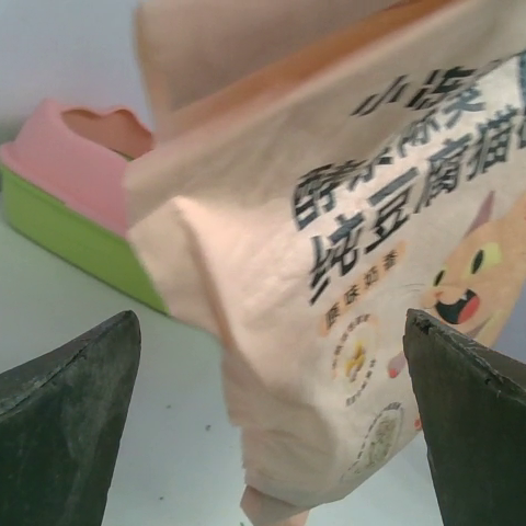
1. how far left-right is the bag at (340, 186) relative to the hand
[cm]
2.3 cm to the right.
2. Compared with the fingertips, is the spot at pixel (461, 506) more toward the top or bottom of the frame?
Bottom.
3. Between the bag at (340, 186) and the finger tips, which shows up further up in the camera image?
The bag at (340, 186).
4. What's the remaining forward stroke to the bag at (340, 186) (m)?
0.037 m.
